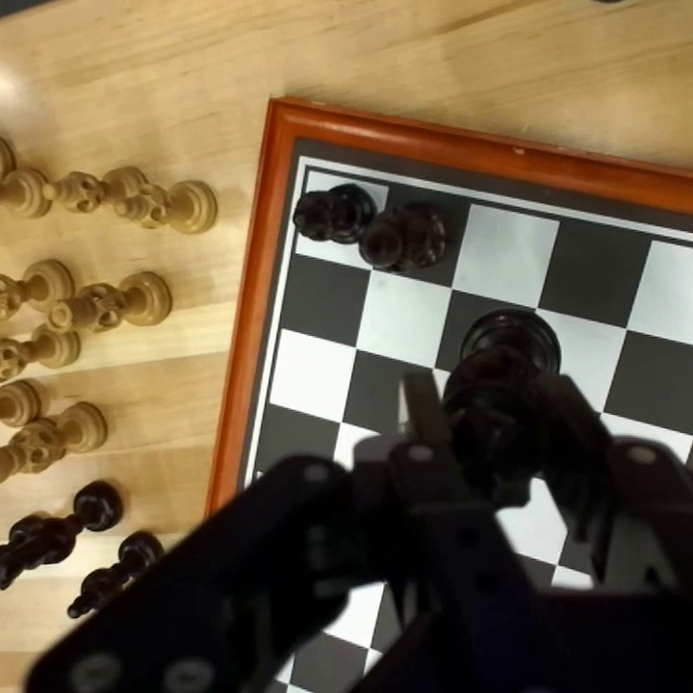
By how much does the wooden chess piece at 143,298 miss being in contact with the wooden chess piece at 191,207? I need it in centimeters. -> about 3.1 centimeters
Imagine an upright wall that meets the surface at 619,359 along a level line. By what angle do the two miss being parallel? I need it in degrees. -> about 90 degrees
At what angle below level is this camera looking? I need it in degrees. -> about 70 degrees
